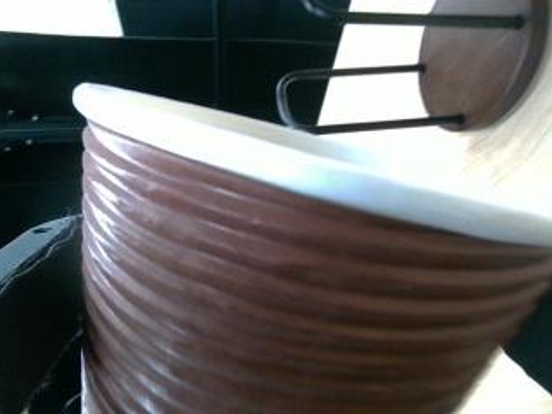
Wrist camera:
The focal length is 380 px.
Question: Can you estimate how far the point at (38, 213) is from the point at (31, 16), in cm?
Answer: I get 70.8 cm.

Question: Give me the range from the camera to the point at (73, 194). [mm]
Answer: It's roughly 1415 mm from the lens.

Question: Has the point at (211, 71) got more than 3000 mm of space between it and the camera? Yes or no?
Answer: no

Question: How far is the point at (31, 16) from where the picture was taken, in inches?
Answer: 45.9 in or so.

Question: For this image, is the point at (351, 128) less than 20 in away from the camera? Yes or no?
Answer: yes

